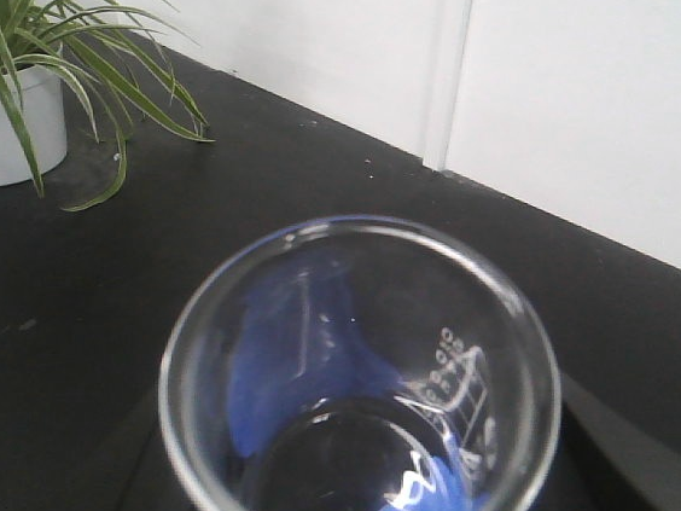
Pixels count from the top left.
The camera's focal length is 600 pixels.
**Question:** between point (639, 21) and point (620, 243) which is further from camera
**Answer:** point (620, 243)

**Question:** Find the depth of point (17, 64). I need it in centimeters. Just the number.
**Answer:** 62.4

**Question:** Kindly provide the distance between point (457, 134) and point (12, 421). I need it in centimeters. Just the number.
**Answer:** 55.2

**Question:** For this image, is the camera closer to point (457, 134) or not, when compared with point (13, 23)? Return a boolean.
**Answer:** false

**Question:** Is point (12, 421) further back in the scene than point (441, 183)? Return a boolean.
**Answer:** false

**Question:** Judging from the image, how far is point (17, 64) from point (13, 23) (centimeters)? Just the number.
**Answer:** 4.3

